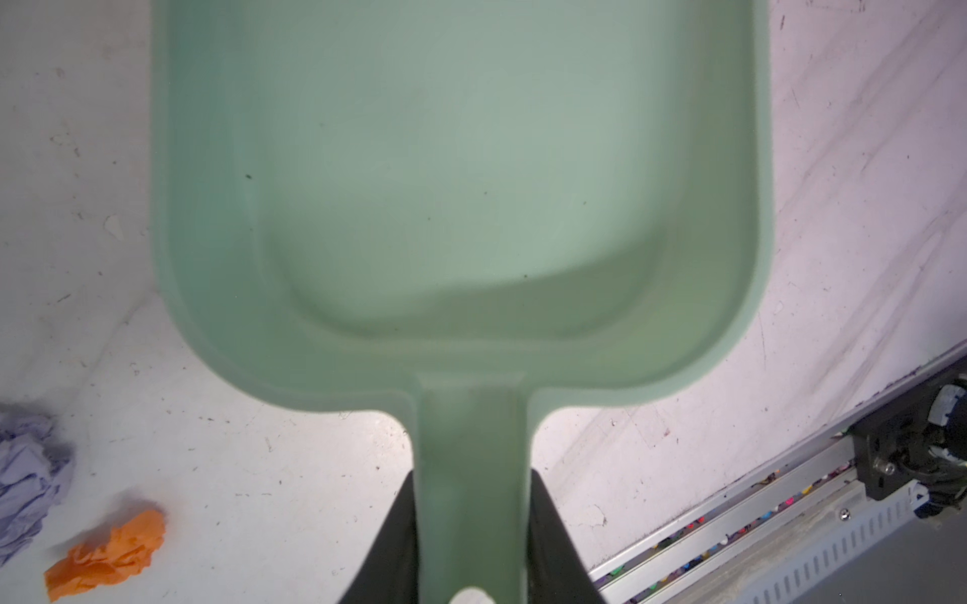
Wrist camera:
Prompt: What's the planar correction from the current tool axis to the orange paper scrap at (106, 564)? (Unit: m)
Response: Left 0.172 m, down 0.088 m.

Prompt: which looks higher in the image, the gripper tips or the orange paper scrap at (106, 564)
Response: The gripper tips.

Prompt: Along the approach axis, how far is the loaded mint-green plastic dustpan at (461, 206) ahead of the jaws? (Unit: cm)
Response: Approx. 3.8 cm.

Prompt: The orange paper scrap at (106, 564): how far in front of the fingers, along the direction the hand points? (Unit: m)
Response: Approx. 0.030 m.

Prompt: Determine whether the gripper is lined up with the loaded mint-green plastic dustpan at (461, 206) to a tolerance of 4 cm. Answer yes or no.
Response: No.

